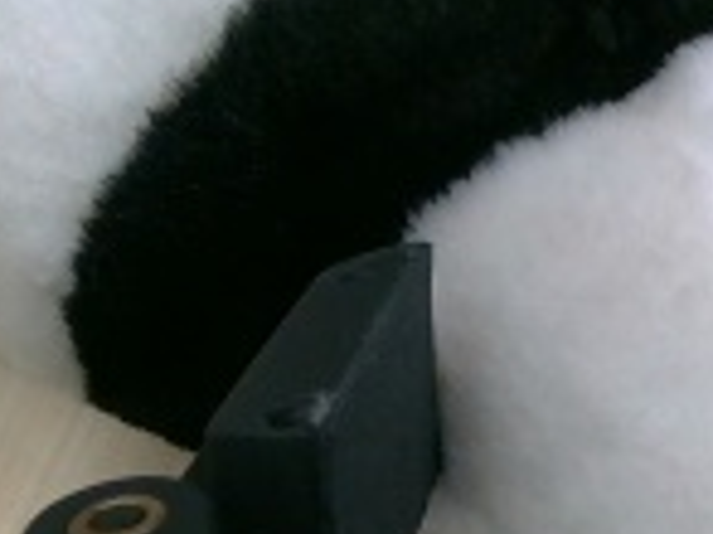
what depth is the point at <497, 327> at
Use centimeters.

About 10.6 cm

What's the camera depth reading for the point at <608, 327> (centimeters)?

About 11.2 cm

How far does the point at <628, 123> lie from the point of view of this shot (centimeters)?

About 11.9 cm

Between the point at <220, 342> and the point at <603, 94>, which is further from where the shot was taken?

The point at <220, 342>

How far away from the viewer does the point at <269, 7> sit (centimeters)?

About 13.3 cm

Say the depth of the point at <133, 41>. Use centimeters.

About 14.0 cm

